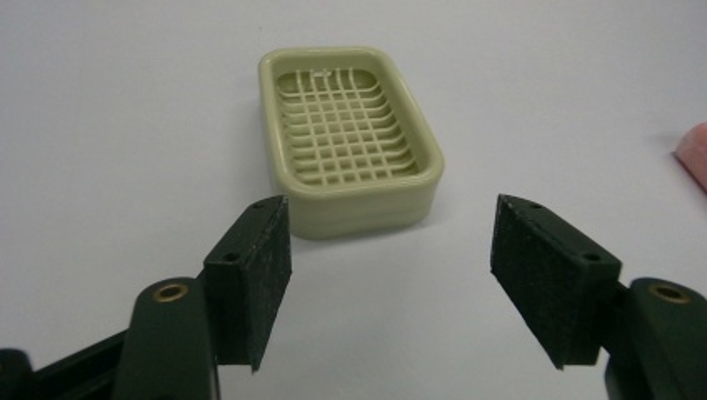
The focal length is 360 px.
1. The pink soap bar never gets reached by a sideways scan starting at the image centre if the scan goes which way, left or right?
left
2. Could the gripper sweep through the whole left half of the photo and hit the pink soap bar?
no
